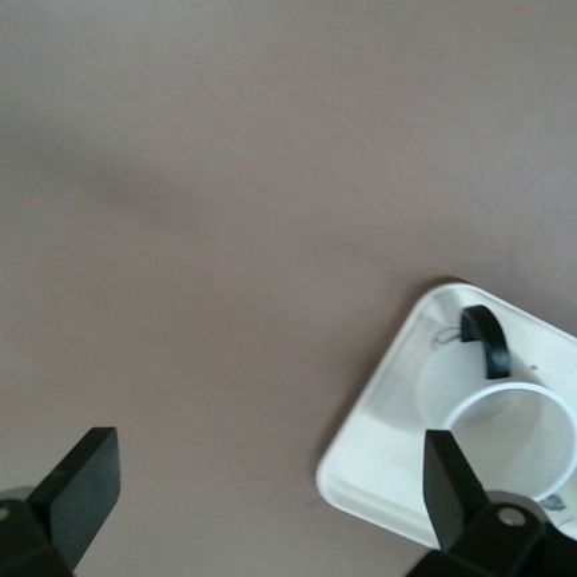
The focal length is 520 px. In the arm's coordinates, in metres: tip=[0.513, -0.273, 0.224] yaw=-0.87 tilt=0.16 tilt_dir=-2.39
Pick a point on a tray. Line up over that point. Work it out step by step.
Tray: pixel (371, 466)
Going straight down, the gripper lands at: (286, 269)
Offset right in the picture: about 0.066 m
Offset up in the picture: about -0.172 m
Picture right, in the arm's axes = (cos(yaw), sin(yaw)) = (cos(-0.87), sin(-0.87)) = (0.645, -0.764)
Picture up, in the arm's axes = (-sin(yaw), cos(yaw)) = (0.764, 0.645)
Move = offset right * picture right + offset up * picture up = 0.066 * (0.645, -0.764) + (-0.172) * (0.764, 0.645) = (-0.089, -0.161) m
Goal = tip + move = (0.513, -0.273) + (-0.089, -0.161) = (0.424, -0.434) m
Distance to move = sqrt((-0.089)^2 + (-0.161)^2) = 0.184 m
Lined up before moving (within 0.02 m)? 0.184 >= 0.02, so no
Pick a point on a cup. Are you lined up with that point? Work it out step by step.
Cup: pixel (517, 430)
Going straight down, the gripper lands at: (286, 269)
Offset right in the picture: about 0.175 m
Offset up in the picture: about -0.127 m
Picture right, in the arm's axes = (cos(yaw), sin(yaw)) = (cos(-0.87), sin(-0.87)) = (0.645, -0.764)
Picture up, in the arm's axes = (-sin(yaw), cos(yaw)) = (0.764, 0.645)
Move = offset right * picture right + offset up * picture up = 0.175 * (0.645, -0.764) + (-0.127) * (0.764, 0.645) = (0.016, -0.216) m
Goal = tip + move = (0.513, -0.273) + (0.016, -0.216) = (0.529, -0.489) m
Distance to move = sqrt(0.016^2 + (-0.216)^2) = 0.217 m
Lined up (within 0.02 m)? 0.217 >= 0.02, so no
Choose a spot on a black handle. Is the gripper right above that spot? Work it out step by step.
Black handle: pixel (478, 323)
Going straight down, the gripper lands at: (286, 269)
Offset right in the picture: about 0.126 m
Offset up in the picture: about -0.024 m
Picture right, in the arm's axes = (cos(yaw), sin(yaw)) = (cos(-0.87), sin(-0.87)) = (0.645, -0.764)
Picture up, in the arm's axes = (-sin(yaw), cos(yaw)) = (0.764, 0.645)
Move = offset right * picture right + offset up * picture up = 0.126 * (0.645, -0.764) + (-0.024) * (0.764, 0.645) = (0.063, -0.112) m
Goal = tip + move = (0.513, -0.273) + (0.063, -0.112) = (0.576, -0.385) m
Distance to move = sqrt(0.063^2 + (-0.112)^2) = 0.129 m
Lined up (within 0.02 m)? 0.129 >= 0.02, so no
